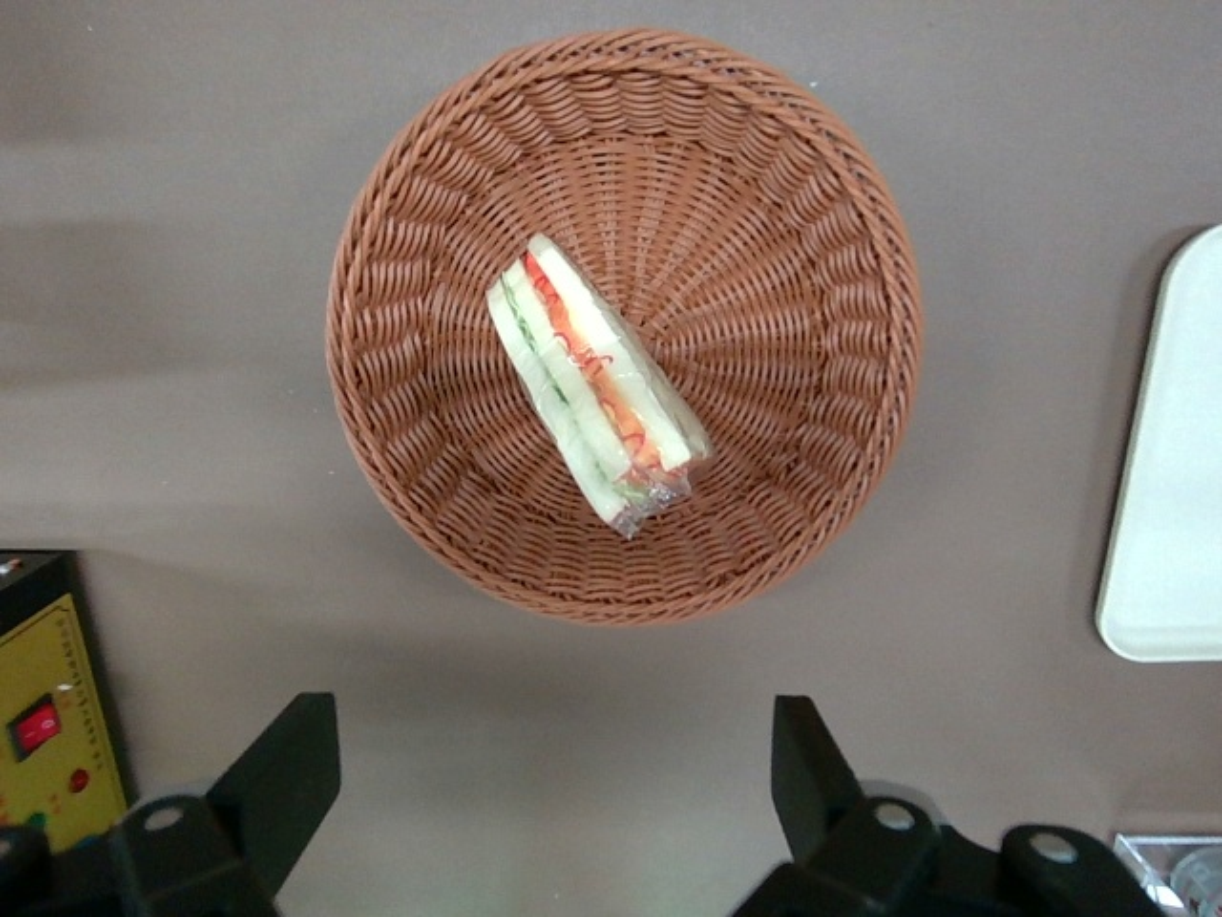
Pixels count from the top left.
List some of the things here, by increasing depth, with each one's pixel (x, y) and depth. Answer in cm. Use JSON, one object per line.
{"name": "wrapped sandwich", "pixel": [625, 436], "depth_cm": 31.1}
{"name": "brown wicker basket", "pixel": [762, 258], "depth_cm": 38.5}
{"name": "yellow black control box", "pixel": [63, 774], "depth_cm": 45.0}
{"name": "white tray", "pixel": [1159, 598], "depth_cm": 45.9}

